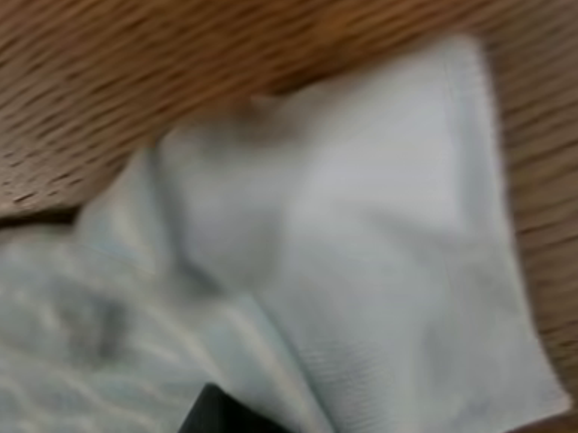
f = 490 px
The point at (423, 166) has a depth from the camera of three inches.
The scene depth at the point at (453, 341) is four inches.
From where the picture was taken, the point at (551, 133) is about three inches away.
The estimated depth of the point at (330, 126) from the camera is three inches.
The range from the camera to the point at (18, 106) is three inches.
The point at (256, 368) lies at roughly four inches from the camera.
The estimated depth of the point at (417, 124) from the camera is three inches.
